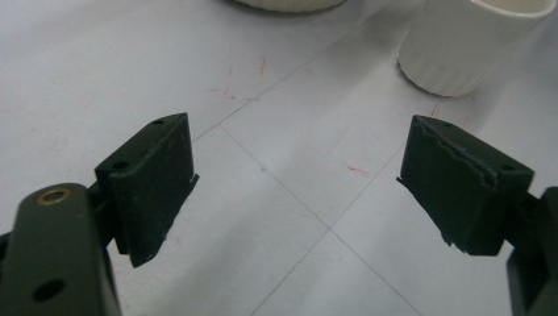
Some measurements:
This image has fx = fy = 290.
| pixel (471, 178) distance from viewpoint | 7 centimeters |
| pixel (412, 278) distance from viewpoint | 14 centimeters |
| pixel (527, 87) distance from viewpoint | 22 centimeters |
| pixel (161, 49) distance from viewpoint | 21 centimeters |
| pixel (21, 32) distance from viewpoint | 20 centimeters |
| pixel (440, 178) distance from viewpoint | 8 centimeters |
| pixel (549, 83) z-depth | 23 centimeters |
